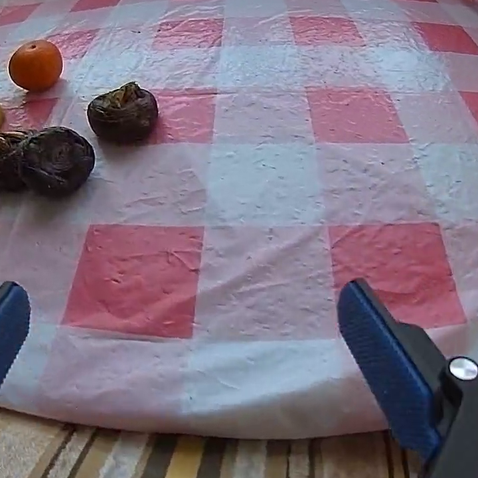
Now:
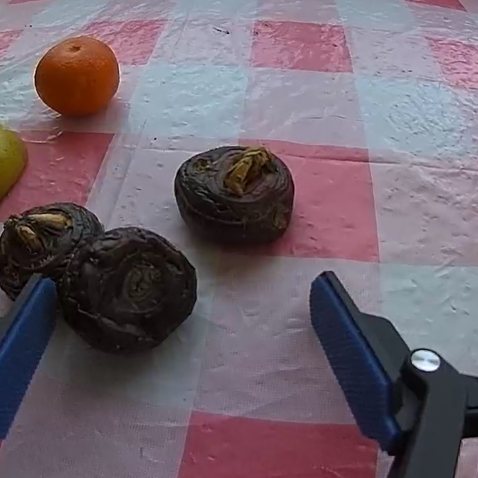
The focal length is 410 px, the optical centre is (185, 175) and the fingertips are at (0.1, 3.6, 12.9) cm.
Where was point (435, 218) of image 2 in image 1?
[257, 119]
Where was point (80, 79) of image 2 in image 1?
[36, 63]
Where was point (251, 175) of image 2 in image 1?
[126, 97]
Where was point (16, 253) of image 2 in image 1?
out of view
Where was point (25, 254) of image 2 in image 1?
[0, 153]
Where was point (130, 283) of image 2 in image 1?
[55, 153]
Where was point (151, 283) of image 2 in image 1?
[67, 153]
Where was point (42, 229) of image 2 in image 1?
[10, 139]
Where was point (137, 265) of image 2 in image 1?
[58, 143]
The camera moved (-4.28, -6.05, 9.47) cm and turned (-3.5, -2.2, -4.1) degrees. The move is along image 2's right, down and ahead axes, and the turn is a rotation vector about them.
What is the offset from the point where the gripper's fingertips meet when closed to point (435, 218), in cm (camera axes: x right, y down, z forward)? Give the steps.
In image 1: (257, 119)
Lens distortion: too large to triangulate
Estimated depth ≈ 13.7 cm
Right of the camera ≈ 9.7 cm
Down from the camera ≈ 1.7 cm
From the fingertips = (right, down, depth) − fingertips = (9.7, 1.7, 13.7) − (0.1, 3.6, 12.9) = (9.6, -1.9, 0.8) cm
Between the fingers? no
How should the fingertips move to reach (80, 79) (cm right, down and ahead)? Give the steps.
In image 1: (36, 63)
Lens distortion: too large to triangulate
Estimated depth ≈ 18.1 cm
Right of the camera ≈ -4.8 cm
Down from the camera ≈ -4.4 cm
From the fingertips = (right, down, depth) − fingertips = (-4.8, -4.4, 18.1) − (0.1, 3.6, 12.9) = (-4.9, -8.0, 5.2) cm
Between the fingers? no
